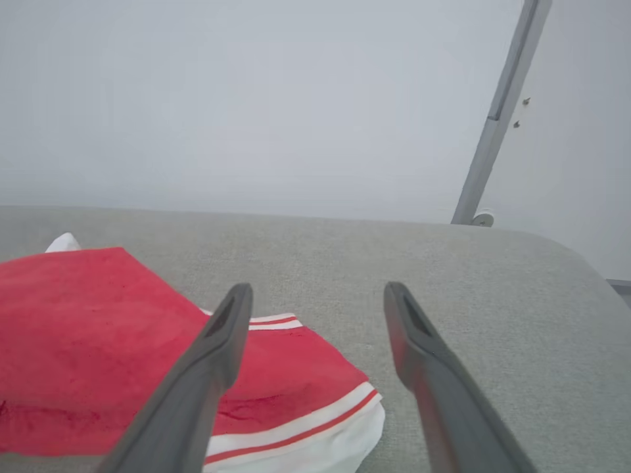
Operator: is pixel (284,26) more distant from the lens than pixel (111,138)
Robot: no
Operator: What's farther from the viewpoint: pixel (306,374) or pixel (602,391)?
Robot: Pixel (602,391), I'd say.
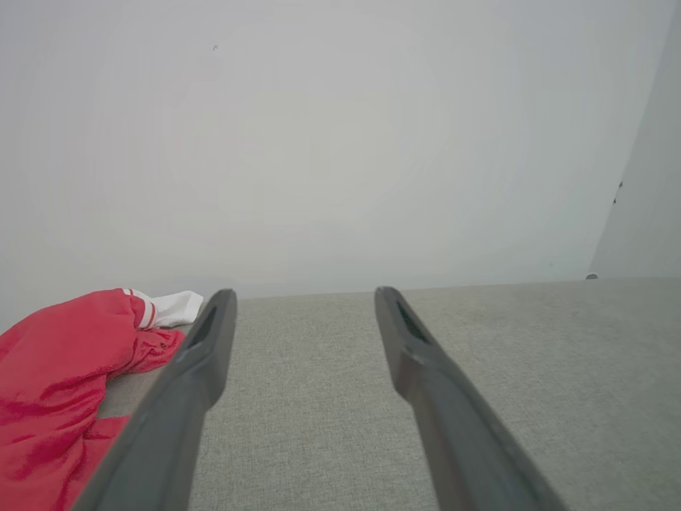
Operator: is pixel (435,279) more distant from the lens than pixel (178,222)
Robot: yes
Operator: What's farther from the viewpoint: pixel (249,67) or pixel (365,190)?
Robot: Pixel (365,190), I'd say.
